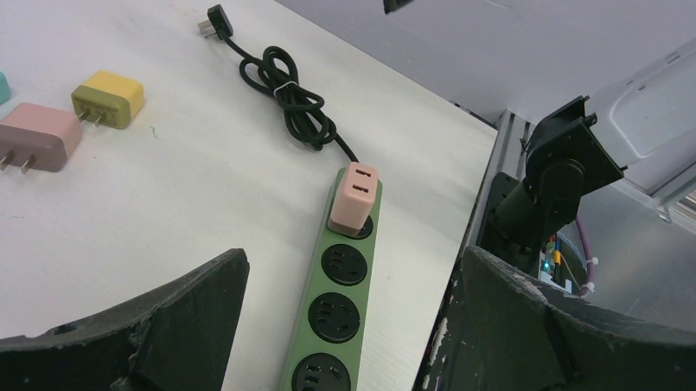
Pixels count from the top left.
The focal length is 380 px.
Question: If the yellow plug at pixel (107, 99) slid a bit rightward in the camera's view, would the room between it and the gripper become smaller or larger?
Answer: Smaller

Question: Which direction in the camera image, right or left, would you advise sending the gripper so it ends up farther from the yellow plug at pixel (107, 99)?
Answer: Right

